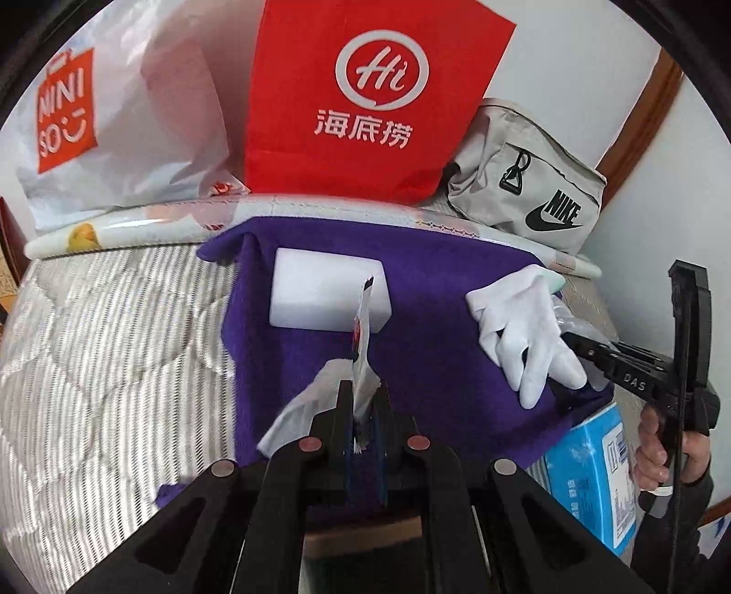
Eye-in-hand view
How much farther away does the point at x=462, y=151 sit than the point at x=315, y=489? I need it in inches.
9.2
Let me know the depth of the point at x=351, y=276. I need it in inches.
7.7
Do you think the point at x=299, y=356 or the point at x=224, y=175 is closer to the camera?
point at x=299, y=356
